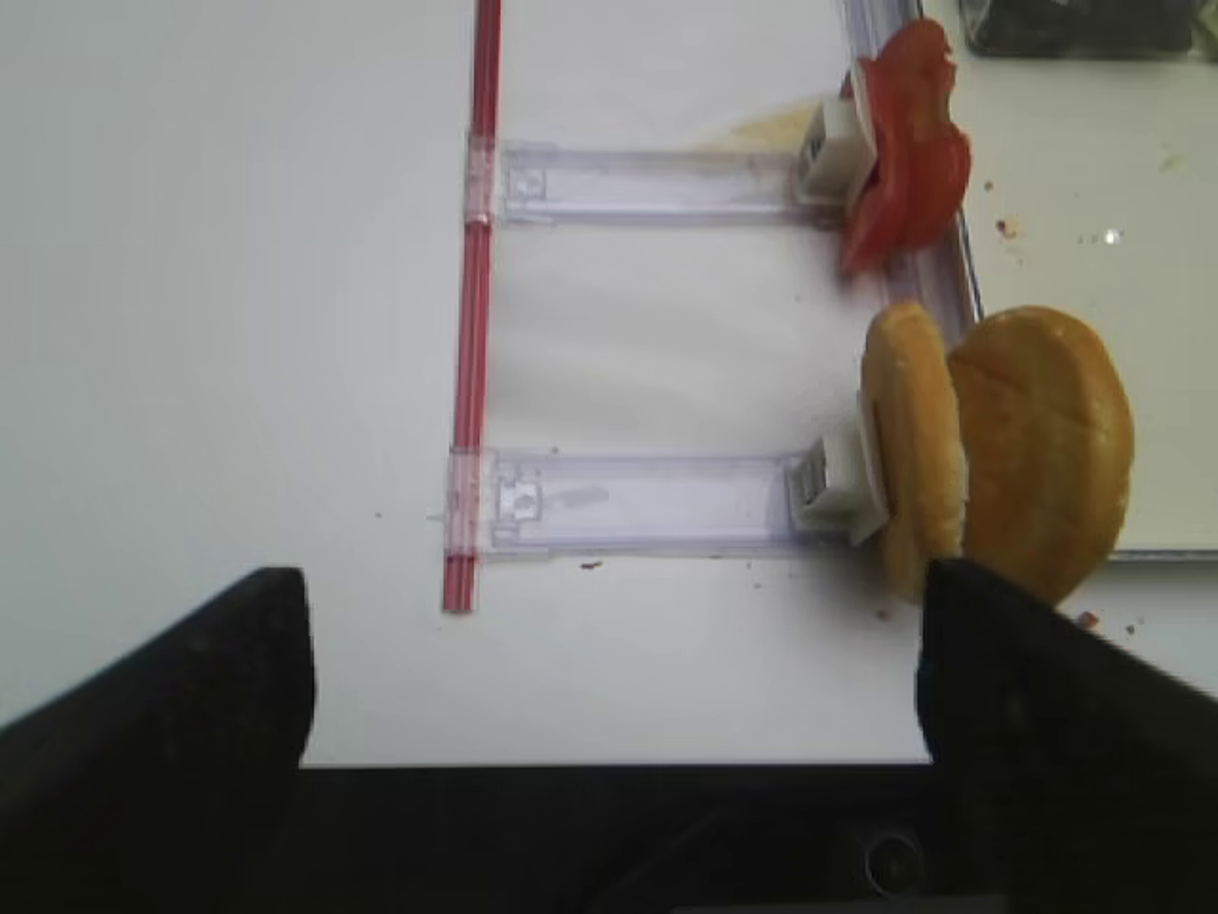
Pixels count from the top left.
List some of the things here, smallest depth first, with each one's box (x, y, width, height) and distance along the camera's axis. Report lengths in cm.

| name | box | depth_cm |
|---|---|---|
| bread bun | [862, 301, 103, 301] | 24.9 |
| bread bun | [948, 307, 186, 297] | 25.7 |
| clear plastic rail | [447, 449, 402, 109] | 32.5 |
| red tomato slice | [896, 124, 75, 125] | 32.8 |
| red tomato slice | [841, 59, 67, 217] | 33.3 |
| red plastic strip | [443, 0, 59, 613] | 36.0 |
| clear plastic rail | [466, 137, 375, 91] | 38.0 |
| white tray | [923, 0, 295, 560] | 38.8 |

